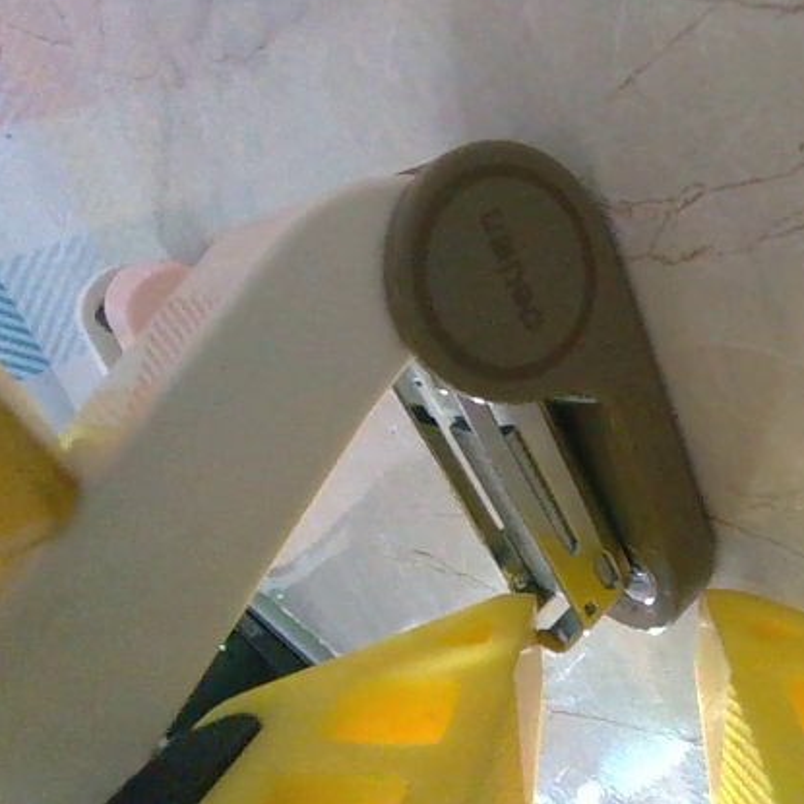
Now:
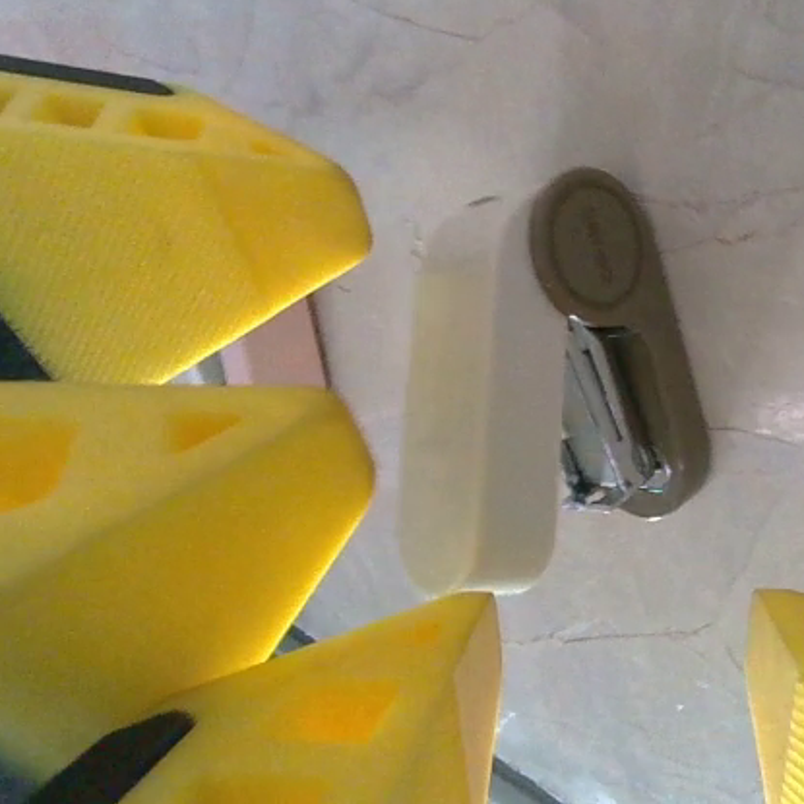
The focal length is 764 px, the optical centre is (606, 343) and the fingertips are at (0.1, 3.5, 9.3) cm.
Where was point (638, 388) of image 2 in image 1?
[601, 473]
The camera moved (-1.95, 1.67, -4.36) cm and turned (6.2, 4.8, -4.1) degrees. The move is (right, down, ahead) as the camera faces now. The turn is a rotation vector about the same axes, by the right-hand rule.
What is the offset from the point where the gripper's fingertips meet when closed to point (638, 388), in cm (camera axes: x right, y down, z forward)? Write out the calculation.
In image 1: (601, 473)
Lens distortion: small
Without the rotation = (601, 473) rotated by (-6.2, -4.8, 4.1) degrees = (523, 558)
Parallax in y = 558 - 388 = 170 px
Pixels from centre = 558 - 343 = 215 px
Depth = (focal length · move down - pixels from centre · move ahead) / parallax = (764 · 1.67 - 215 · (-4.36)) / 170 = (1275.88 - (-937.4)) / 170 = 2213.28 / 170 = 13.0 cm
Right of the camera = (x - centre x) · depth / focal length = (638 - 606) · 13.0 / 764 = 0.5 cm
Down from the camera = (y - centre y) · depth / focal length = (388 - 343) · 13.0 / 764 = 0.8 cm
Offset = (right, down, depth) - fingertips = (0.5, 0.8, 13.0) - (0.1, 3.5, 9.3) = (0.4, -2.7, 3.7) cm
If I closed now, would that point be between the fingertips? no
